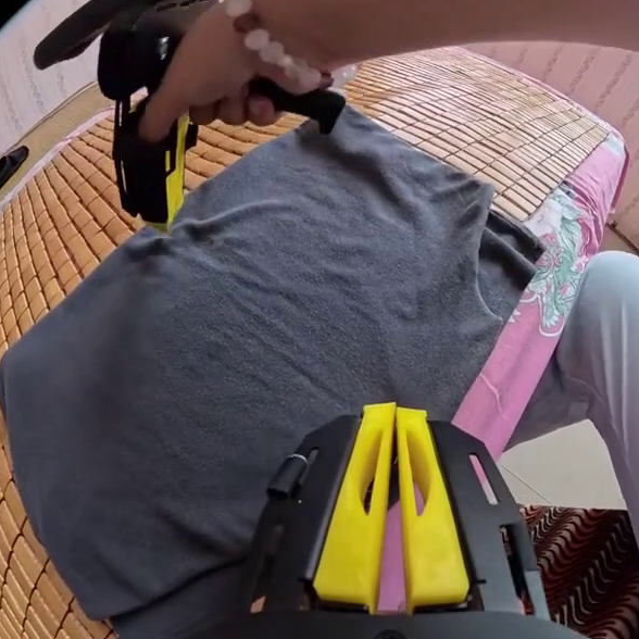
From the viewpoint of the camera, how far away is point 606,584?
0.479ft

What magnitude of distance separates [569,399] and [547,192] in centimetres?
29.6

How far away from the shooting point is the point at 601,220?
0.35 m

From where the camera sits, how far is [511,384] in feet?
0.78

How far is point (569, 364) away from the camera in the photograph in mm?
278

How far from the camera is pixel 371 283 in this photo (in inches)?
10.38

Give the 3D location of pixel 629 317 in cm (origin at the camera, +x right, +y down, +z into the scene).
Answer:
(31.7, -2.8, 21.6)

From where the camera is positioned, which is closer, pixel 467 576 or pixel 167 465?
pixel 467 576

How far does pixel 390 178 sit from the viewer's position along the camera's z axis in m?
0.34

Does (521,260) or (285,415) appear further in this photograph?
(521,260)

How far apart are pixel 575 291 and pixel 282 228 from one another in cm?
34.0

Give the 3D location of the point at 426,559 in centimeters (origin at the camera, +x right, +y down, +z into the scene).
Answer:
(2.2, 5.4, 5.2)

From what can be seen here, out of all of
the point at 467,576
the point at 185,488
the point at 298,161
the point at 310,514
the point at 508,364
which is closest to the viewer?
the point at 467,576

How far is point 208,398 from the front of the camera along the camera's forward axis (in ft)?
0.73

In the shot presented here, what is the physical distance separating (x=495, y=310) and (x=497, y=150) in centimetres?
31.8

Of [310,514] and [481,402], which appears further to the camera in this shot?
[481,402]

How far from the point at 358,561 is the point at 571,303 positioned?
0.37 meters

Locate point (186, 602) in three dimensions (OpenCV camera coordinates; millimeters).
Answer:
(-113, 185, 150)

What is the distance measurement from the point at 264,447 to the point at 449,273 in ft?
0.70

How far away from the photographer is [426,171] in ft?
1.15

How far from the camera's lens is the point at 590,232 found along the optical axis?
12.88 inches

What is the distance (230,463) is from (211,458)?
0.02 meters

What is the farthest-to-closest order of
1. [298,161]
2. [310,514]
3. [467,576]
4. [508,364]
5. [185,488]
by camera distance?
[298,161] > [508,364] > [185,488] > [310,514] > [467,576]
